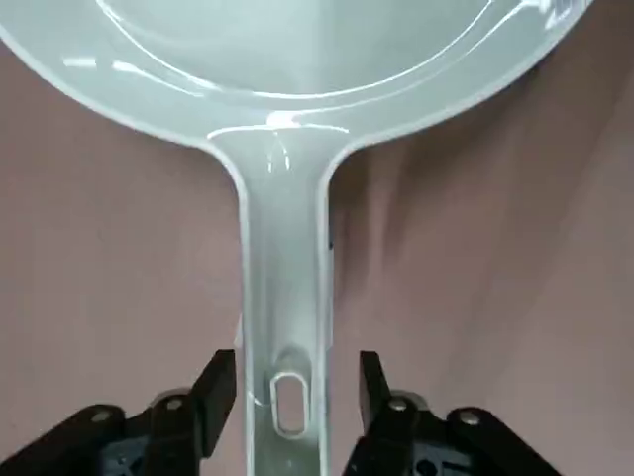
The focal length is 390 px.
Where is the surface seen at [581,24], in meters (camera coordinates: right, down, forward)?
(0.111, -0.093, 0.162)

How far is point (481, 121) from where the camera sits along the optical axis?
178mm

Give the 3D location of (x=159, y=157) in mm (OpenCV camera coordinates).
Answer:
(-79, -43, 189)

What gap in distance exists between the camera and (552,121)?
0.581 feet

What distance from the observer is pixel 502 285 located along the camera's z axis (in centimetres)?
21.1

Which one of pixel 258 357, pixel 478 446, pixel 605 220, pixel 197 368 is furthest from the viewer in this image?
pixel 197 368

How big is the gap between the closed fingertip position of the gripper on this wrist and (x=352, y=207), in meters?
0.084

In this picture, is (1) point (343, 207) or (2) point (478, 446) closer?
(2) point (478, 446)

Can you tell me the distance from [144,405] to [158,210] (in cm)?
13.9

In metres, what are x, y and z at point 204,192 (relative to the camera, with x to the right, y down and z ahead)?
(-0.058, -0.026, 0.196)

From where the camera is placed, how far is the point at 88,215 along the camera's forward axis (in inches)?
7.98

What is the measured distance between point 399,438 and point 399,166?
0.132 m

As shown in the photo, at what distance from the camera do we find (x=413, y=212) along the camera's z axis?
0.644 ft

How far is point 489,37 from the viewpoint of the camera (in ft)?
0.484

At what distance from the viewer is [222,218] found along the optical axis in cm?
20.1

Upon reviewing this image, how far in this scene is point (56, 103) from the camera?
181 mm

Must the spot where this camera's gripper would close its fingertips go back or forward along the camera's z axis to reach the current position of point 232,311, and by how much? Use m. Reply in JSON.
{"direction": "forward", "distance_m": 0.067}

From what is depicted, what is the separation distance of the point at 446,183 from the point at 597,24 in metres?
0.088

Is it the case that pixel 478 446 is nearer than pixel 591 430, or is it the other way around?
pixel 478 446

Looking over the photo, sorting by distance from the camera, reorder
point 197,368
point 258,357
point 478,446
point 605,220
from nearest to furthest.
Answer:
point 478,446
point 258,357
point 605,220
point 197,368

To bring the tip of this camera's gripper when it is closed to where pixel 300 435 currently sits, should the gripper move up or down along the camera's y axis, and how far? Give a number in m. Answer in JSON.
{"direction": "down", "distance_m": 0.021}

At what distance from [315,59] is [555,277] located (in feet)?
0.553

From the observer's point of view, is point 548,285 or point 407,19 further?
point 548,285

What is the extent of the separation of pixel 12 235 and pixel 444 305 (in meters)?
0.242

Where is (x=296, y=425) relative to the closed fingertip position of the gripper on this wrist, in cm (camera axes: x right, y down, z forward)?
(-0.6, 6.3, 8.3)

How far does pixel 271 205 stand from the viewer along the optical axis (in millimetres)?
140

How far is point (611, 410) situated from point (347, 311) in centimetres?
18.4
